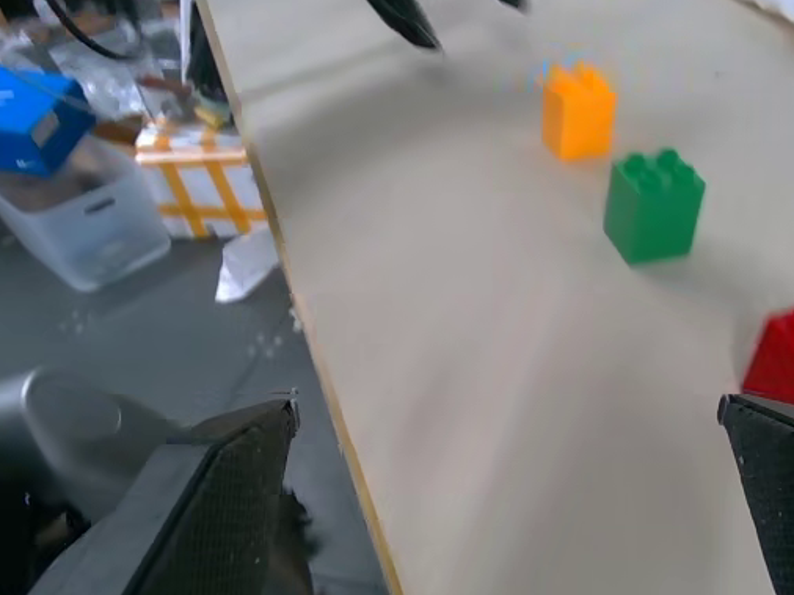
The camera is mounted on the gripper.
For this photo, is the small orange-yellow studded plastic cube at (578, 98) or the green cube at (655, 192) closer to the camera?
green cube

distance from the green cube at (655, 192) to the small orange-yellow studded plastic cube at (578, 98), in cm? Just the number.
9.9

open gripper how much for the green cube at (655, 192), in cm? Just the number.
4.2

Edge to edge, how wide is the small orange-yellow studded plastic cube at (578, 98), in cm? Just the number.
3.9

